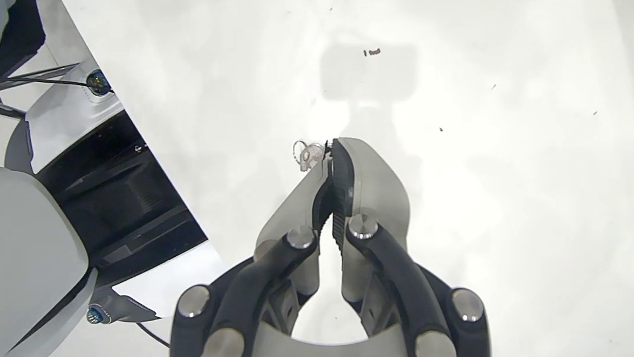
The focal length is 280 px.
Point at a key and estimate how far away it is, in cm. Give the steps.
Pixel: (304, 155)
Endpoints: (295, 160), (322, 144)
Span in the image = √((322 - 295)² + (160 - 144)²) = 31 px
True span ≈ 2.7 cm
Depth = focal length × true span / span in the image = 280 × 2.7 / 31 = 24.4 cm
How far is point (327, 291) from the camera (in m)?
0.268
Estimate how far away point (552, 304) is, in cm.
24.4
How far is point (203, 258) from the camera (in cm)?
58.8
